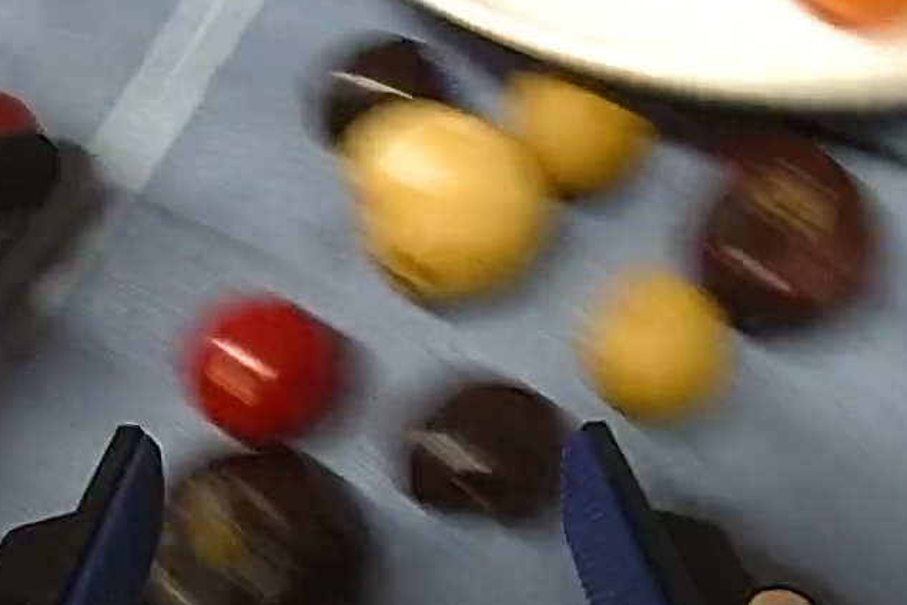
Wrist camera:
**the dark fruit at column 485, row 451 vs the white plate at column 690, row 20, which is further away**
the white plate

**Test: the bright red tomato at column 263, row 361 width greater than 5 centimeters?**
no

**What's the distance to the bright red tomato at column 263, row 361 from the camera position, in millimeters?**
approximately 166 millimeters

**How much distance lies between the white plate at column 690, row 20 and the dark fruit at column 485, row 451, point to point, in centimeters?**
approximately 11.3 centimeters

